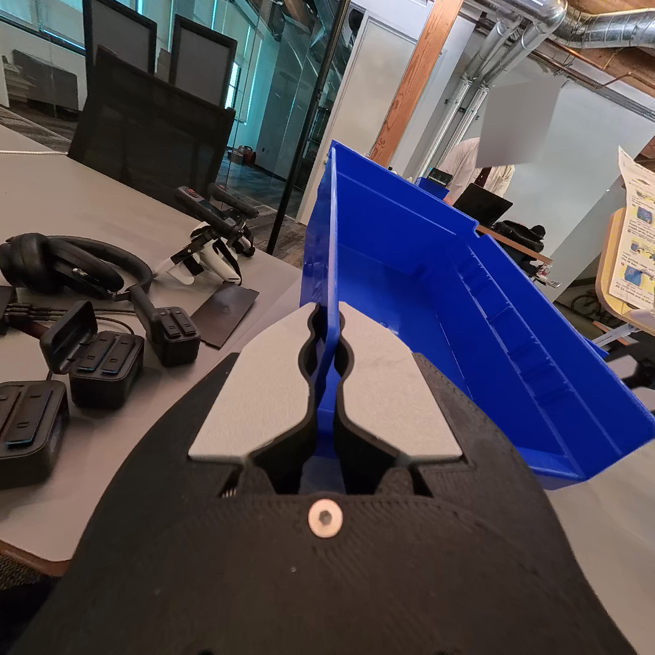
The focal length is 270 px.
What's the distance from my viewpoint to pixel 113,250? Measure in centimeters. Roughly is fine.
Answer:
49 centimeters
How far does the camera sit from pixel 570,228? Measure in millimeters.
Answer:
4142 millimeters
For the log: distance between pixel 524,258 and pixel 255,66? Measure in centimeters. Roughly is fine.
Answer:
550 centimeters
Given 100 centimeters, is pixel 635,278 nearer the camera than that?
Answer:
yes
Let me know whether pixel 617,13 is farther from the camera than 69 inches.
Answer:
yes
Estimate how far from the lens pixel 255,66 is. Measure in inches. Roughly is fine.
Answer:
183 inches
